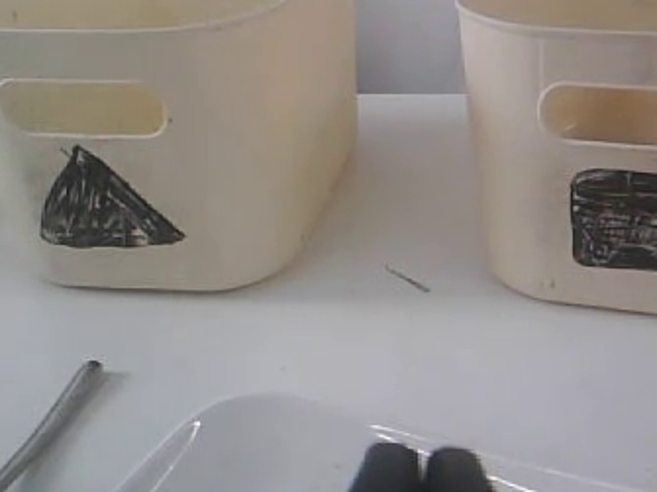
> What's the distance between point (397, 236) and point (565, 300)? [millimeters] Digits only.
111
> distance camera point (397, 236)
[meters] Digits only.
0.517
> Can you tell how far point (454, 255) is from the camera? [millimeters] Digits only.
493
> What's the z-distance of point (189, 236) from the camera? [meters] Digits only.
0.460
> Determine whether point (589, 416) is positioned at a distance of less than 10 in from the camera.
no
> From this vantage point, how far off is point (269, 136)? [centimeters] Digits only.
44.2
